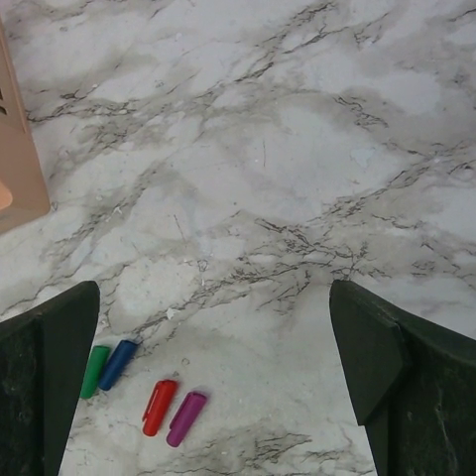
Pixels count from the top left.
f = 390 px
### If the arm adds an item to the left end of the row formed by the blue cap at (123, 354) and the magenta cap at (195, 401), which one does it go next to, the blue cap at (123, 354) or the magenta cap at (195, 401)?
the blue cap

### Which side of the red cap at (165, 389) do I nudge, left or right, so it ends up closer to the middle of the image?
left

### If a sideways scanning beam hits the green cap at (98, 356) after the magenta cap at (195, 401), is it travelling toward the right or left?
left

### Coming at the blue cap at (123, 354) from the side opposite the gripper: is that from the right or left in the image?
left

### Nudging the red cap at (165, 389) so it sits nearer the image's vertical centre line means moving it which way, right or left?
right

